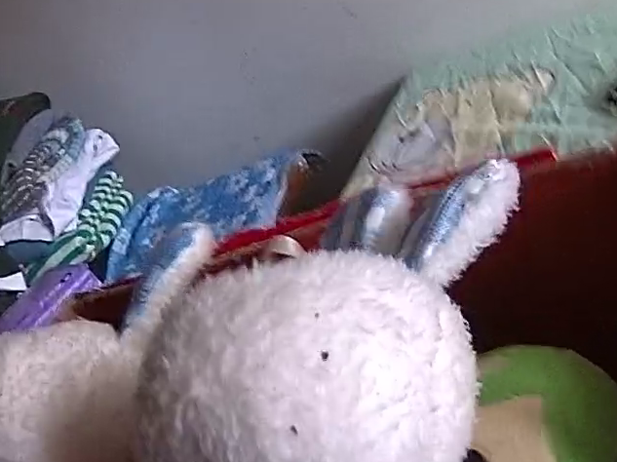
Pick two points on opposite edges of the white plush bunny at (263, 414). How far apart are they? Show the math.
Real span ≈ 6.2 cm
Edges: (136, 399), (469, 439)
Span in pixels = √((469 - 136)² + (439 - 399)²) = 335 px
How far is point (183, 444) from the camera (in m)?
0.126
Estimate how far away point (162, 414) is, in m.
0.131
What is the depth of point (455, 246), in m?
0.152
